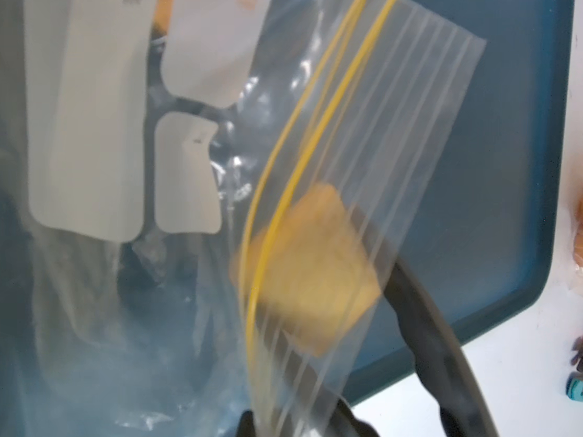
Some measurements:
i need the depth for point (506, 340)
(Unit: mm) 304
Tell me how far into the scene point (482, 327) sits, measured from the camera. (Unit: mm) 260
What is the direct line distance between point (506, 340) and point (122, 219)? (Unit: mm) 318
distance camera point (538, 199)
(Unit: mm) 302
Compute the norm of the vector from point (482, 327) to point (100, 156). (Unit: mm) 266
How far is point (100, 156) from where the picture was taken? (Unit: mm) 99
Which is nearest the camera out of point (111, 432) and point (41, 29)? point (41, 29)
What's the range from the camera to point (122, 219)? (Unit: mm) 106
